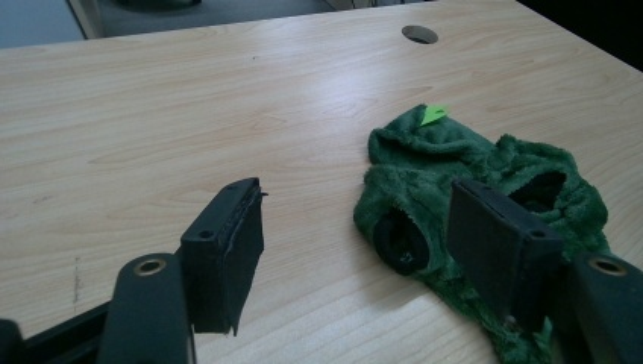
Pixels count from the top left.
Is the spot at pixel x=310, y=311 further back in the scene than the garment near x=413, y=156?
nope

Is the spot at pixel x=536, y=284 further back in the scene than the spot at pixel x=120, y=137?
nope

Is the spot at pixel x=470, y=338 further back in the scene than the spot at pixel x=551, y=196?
nope

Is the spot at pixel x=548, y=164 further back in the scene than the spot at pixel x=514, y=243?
yep

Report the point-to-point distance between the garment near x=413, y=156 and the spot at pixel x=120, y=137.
around 24.1 cm

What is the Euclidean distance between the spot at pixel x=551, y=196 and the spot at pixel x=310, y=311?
around 18.6 cm

